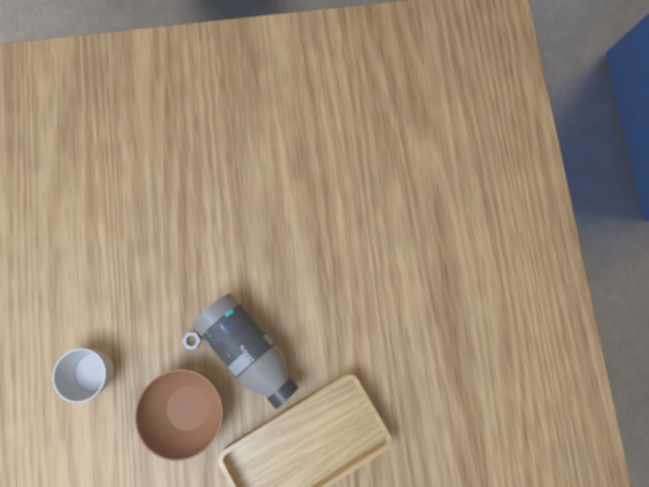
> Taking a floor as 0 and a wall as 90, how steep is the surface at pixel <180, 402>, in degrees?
0
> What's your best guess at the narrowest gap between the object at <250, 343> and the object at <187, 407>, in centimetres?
1.9
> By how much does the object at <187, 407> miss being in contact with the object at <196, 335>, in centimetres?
2.4
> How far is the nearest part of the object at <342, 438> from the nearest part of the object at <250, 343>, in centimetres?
0.8
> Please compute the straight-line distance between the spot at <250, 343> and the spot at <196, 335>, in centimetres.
7.1
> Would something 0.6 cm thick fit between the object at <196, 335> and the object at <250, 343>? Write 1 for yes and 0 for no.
1
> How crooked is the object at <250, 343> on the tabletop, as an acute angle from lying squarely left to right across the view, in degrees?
48
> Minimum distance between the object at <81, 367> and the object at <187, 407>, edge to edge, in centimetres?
3.6
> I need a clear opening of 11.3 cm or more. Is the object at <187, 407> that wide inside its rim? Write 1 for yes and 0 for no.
0
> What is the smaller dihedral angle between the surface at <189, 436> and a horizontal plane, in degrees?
43
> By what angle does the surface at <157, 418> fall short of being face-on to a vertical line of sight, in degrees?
46
